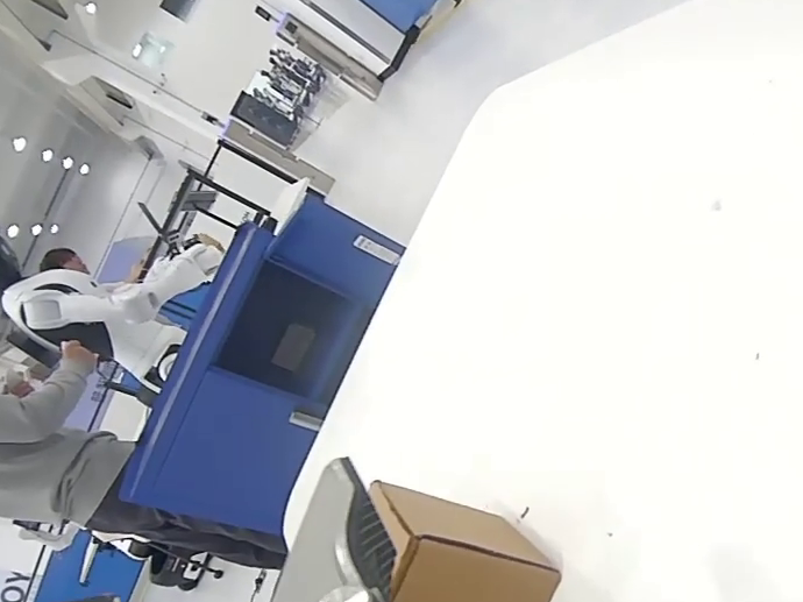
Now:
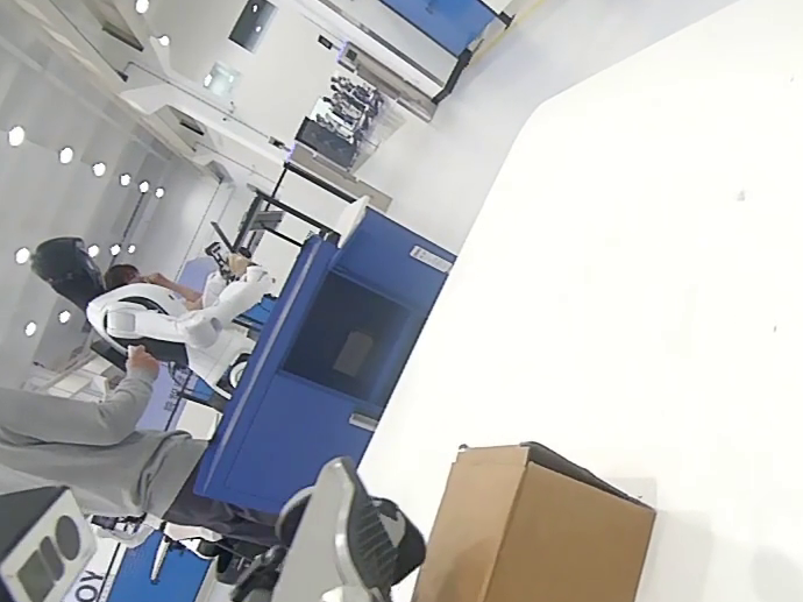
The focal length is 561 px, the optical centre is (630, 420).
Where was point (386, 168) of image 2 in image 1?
[329, 147]
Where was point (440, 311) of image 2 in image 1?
[385, 310]
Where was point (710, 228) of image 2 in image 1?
[675, 240]
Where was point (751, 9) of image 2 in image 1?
[717, 2]
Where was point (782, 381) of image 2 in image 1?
[757, 417]
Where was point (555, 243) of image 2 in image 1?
[508, 245]
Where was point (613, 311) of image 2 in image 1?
[571, 325]
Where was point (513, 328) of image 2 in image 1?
[463, 336]
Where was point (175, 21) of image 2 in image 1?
out of view
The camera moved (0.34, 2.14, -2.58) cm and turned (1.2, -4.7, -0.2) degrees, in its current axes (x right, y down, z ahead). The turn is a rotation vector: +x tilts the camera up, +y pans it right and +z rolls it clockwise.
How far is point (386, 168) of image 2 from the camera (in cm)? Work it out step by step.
Match in image 1: (329, 147)
Lens distortion: too large to triangulate
Estimated depth ≈ 493.2 cm
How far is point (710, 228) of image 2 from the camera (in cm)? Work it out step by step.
Match in image 1: (675, 240)
Lens distortion: small
With the camera's turn undone = (675, 240) rotated by (-1.2, 4.7, 0.2) degrees = (722, 251)
Parallax in y = 251 - 228 = 23 px
Pixels from centre = 251 - 420 = -169 px
Depth = (focal length * move down - pixels from centre * move ahead) / parallax = (561 * 2.14 - (-169) * (-2.58)) / 23 = (1200.54 - 436.02) / 23 = 764.52 / 23 = 33.2 cm
